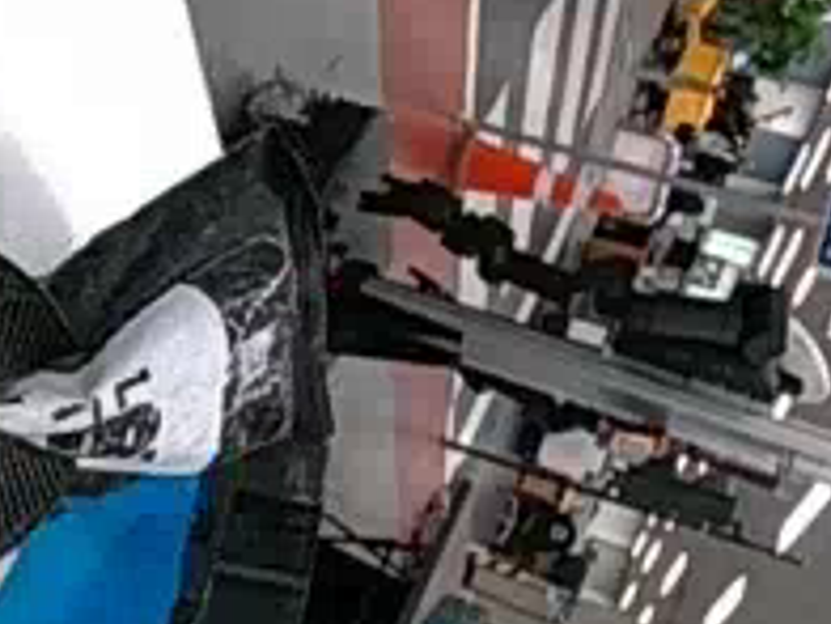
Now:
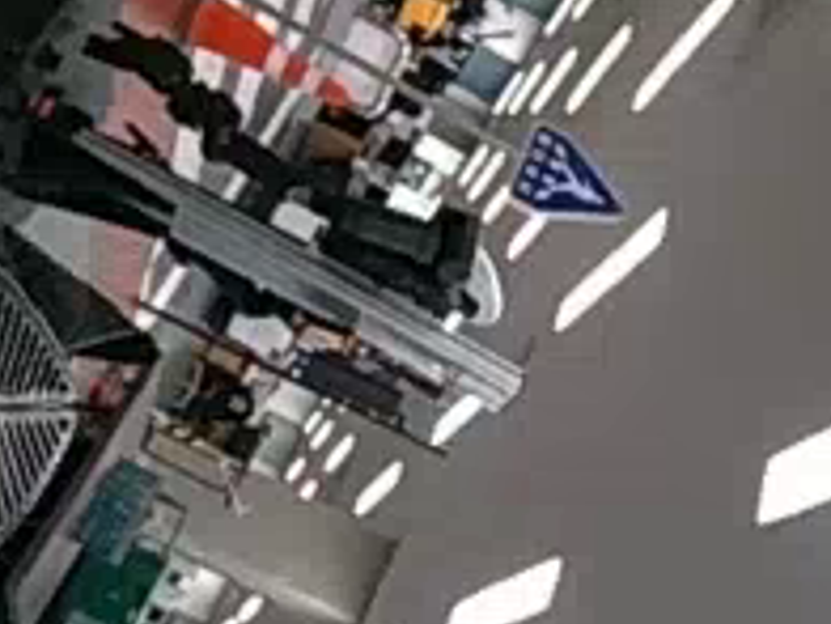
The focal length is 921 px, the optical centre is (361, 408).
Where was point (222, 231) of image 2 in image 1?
[511, 348]
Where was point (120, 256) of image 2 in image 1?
[422, 398]
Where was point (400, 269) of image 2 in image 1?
[706, 358]
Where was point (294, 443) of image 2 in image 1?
[623, 567]
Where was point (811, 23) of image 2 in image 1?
out of view
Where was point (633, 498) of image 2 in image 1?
out of view
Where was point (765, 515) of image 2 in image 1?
out of view
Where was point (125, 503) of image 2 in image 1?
out of view
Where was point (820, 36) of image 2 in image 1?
out of view
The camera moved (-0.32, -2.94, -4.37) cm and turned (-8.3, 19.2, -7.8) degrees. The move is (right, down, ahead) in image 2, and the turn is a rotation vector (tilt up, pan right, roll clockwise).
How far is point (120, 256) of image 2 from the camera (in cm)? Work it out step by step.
Same point in image 1: (422, 398)
Lens distortion: small
With the camera's turn undone = (422, 398) rotated by (8.3, -19.2, 7.8) degrees = (117, 247)
Parallax in y = 247 - 256 = -9 px, too small to triangulate
Depth by eye ≈ 498.4 cm
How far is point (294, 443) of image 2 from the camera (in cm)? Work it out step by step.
Same point in image 1: (623, 567)
Lens distortion: small
With the camera's turn undone = (623, 567) rotated by (8.3, -19.2, 7.8) degrees = (293, 440)
Parallax in y = 440 - 443 = -3 px, too small to triangulate
Depth by eye ≈ 964.0 cm
